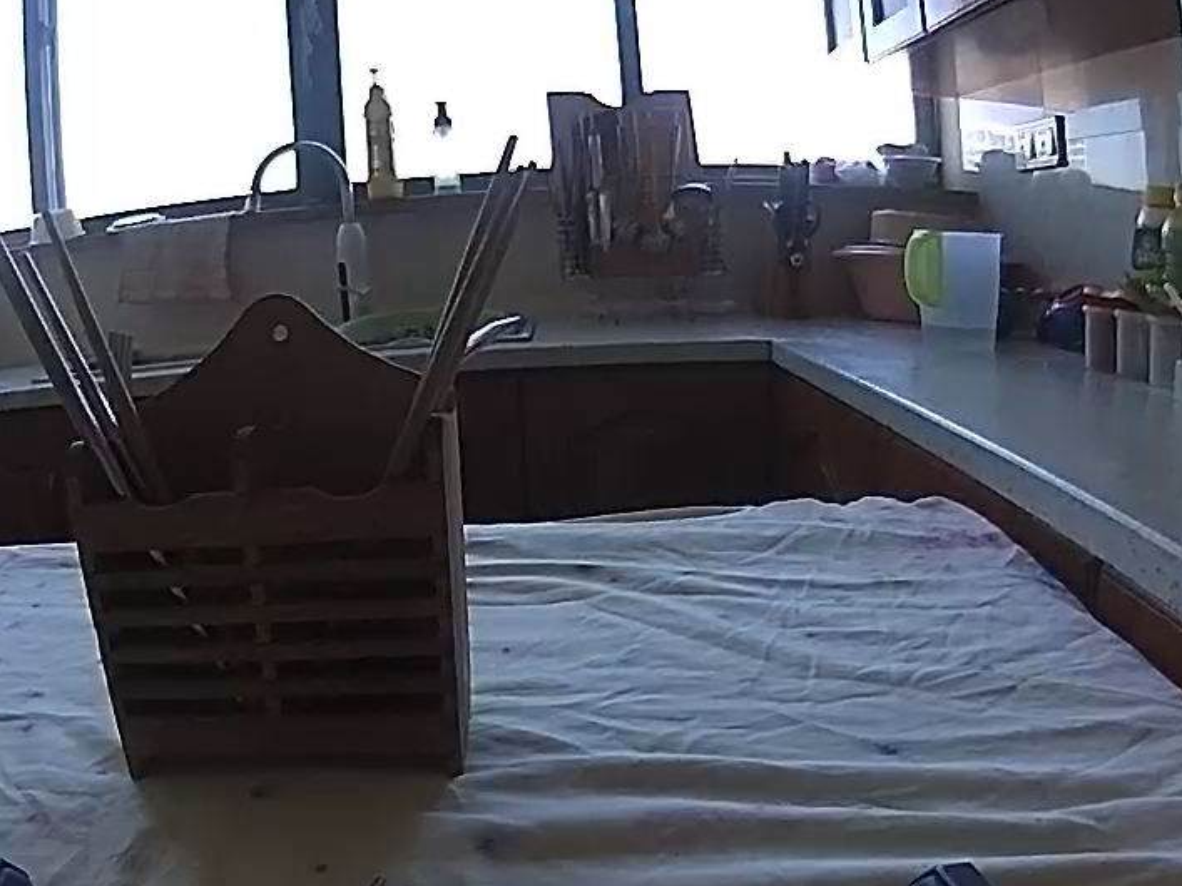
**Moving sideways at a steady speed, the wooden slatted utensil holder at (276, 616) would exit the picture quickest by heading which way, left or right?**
left

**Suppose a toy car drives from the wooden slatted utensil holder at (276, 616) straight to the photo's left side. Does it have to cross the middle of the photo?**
no

